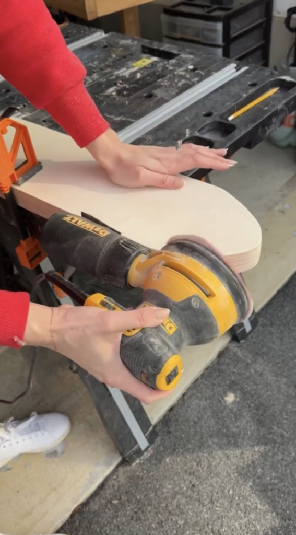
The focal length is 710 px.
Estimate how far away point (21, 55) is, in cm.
99.0
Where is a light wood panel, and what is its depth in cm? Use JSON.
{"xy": [137, 205], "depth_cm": 101.4}
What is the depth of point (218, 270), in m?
0.863
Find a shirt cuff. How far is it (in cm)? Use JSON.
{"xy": [78, 115], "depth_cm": 104.4}
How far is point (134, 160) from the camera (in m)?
1.038
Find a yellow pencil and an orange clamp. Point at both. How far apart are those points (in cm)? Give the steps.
Yellow pencil: pixel (253, 104), depth ≈ 119.8 cm
Orange clamp: pixel (30, 252), depth ≈ 116.1 cm
Gap across the image ≈ 44.7 cm
Depth gap = 119.8 − 116.1 = 3.7 cm
Total distance = √(gap across the image² + depth gap²) = √(44.7² + 3.7²) = 44.9 cm
